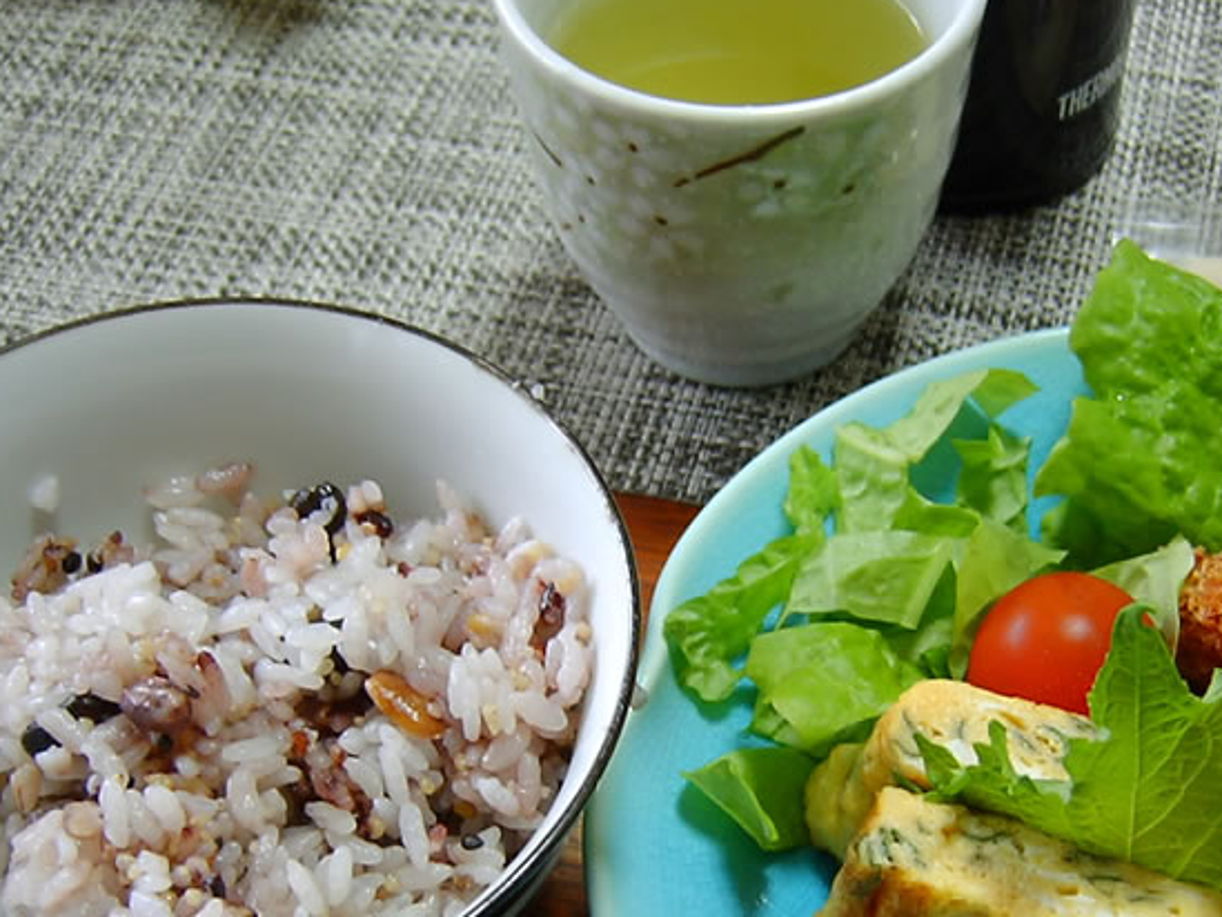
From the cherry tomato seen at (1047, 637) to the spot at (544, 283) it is 141 mm.
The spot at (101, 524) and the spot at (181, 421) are 20 mm apart.
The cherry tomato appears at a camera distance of 314 mm.
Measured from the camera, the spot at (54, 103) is 446 mm away.
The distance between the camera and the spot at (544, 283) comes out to 407 mm.
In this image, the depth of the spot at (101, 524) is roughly 329 mm.
